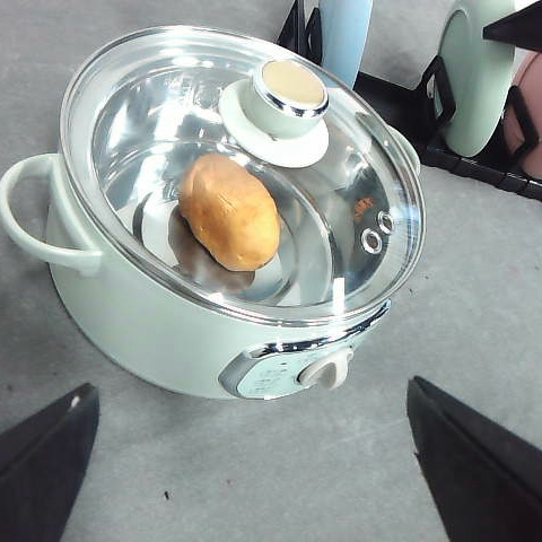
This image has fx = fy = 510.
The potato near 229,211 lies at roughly 35 cm from the camera.
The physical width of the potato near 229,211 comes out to 6 cm.
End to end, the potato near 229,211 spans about 9 cm.
